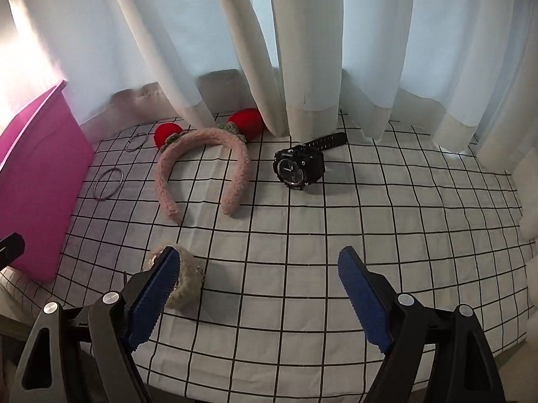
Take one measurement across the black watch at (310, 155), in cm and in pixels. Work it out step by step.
Actual size ≈ 4.9 cm
Edge pixels: (306, 142), (319, 179)
Size in pixels = sqrt((319 - 306)^2 + (179 - 142)^2) = 39 px
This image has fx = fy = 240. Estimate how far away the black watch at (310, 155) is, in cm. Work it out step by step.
Depth = focal length * actual size / size in pixels = 240 * 4.9 / 39 = 30.2 cm
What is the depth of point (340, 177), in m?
0.317
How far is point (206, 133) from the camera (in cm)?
35.6
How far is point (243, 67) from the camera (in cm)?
27.9
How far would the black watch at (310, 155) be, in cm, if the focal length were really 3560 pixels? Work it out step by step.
Depth = focal length * actual size / size in pixels = 3560 * 4.9 / 39 = 447.3 cm
